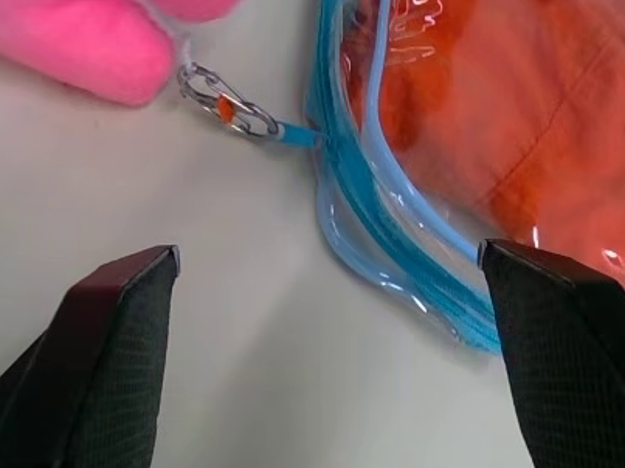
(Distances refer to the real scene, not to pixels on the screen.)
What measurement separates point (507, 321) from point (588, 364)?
27 mm

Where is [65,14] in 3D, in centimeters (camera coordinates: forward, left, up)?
(14.2, 5.9, 5.2)

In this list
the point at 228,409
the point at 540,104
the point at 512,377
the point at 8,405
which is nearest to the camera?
the point at 8,405

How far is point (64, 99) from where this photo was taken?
0.560 feet

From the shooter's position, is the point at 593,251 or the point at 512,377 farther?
the point at 593,251

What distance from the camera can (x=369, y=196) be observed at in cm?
16.6

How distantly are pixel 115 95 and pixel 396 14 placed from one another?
90mm

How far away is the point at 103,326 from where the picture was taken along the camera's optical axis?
7.0 centimetres

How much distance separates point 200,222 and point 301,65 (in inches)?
2.71

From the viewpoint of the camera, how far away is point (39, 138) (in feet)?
0.54

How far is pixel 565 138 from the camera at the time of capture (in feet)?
0.64

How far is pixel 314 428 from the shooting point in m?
0.15

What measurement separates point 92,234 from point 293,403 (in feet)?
0.22

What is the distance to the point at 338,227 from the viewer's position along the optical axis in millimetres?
175

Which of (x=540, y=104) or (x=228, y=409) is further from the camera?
(x=540, y=104)

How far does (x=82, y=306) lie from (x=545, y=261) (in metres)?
0.06

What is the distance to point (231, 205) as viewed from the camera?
0.564ft

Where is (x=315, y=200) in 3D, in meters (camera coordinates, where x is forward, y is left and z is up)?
(0.179, -0.001, 0.010)

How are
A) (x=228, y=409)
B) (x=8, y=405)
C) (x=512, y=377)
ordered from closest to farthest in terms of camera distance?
(x=8, y=405)
(x=512, y=377)
(x=228, y=409)

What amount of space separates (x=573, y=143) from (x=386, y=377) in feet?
0.32

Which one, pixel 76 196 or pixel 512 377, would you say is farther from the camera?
pixel 76 196

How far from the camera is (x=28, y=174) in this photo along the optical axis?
158mm

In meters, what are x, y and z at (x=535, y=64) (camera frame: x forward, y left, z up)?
(0.202, -0.075, 0.057)
